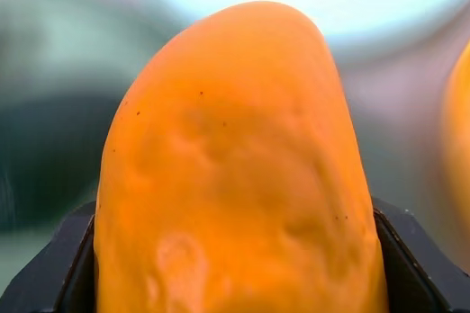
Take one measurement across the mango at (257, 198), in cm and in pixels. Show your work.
Physical size ≈ 5.3 cm
Opposite edges: (97, 203), (369, 196)
Size in pixels = √((369 − 97)² + (203 − 196)²) = 272 px
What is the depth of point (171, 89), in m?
0.065
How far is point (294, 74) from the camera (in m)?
0.065
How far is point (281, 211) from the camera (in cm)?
5.8
